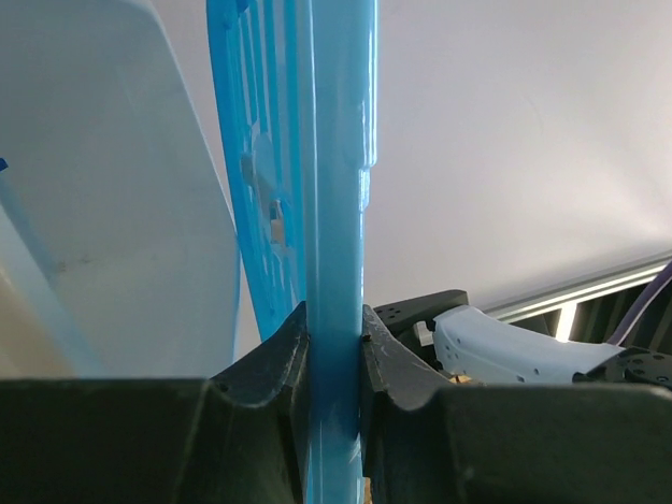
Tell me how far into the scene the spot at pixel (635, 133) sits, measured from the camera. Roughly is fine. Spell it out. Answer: fifty-nine centimetres
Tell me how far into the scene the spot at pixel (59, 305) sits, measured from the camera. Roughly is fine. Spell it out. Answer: eleven centimetres
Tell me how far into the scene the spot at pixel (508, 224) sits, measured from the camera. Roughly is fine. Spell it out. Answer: sixty-three centimetres
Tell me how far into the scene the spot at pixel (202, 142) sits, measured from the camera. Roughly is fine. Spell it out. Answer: thirty-nine centimetres
